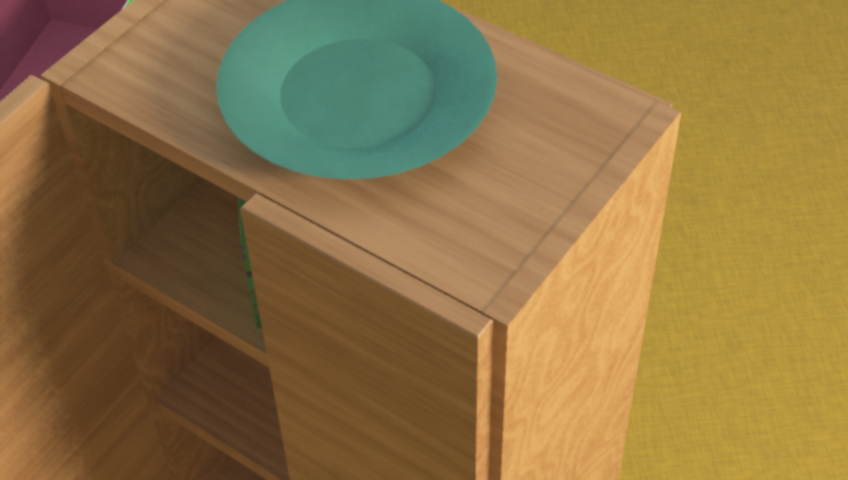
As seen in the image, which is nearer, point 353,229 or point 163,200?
point 353,229

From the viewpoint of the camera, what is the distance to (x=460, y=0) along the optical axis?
1.931 meters

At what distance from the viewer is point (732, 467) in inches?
57.05

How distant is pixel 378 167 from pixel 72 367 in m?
0.340

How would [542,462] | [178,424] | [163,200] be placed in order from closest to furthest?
[542,462] < [163,200] < [178,424]

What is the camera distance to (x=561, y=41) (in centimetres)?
187.3

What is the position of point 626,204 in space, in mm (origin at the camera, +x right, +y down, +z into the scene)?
(116, -20, 796)

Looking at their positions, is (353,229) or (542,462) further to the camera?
(542,462)

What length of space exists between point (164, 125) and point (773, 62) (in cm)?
121.0

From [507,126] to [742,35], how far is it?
1.156m

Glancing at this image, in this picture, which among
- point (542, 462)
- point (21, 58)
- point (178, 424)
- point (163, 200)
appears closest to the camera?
point (542, 462)

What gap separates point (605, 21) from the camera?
1.897m

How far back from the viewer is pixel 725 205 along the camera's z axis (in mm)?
1680

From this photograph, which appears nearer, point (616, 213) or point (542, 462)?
point (616, 213)

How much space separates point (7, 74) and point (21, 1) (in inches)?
3.84

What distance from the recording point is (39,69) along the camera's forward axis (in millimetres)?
1854

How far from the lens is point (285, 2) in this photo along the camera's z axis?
0.851m

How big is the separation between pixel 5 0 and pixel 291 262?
1.167m

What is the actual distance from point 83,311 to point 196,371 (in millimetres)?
162

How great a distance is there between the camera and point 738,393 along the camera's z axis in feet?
4.946

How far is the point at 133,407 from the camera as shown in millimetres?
1084

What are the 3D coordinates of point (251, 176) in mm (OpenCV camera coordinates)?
(-97, -36, 782)

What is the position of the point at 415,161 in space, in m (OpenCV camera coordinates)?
(-0.005, -0.043, 0.765)
